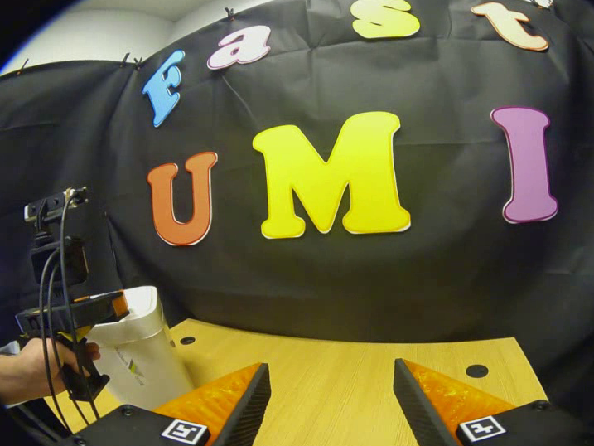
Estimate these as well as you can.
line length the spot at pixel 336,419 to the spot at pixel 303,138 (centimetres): 68.3
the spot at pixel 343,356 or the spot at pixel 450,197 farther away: spot at pixel 343,356
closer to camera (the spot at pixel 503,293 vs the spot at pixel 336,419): spot at pixel 336,419
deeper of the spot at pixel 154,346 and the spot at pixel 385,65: spot at pixel 385,65
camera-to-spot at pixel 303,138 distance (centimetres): 58.8
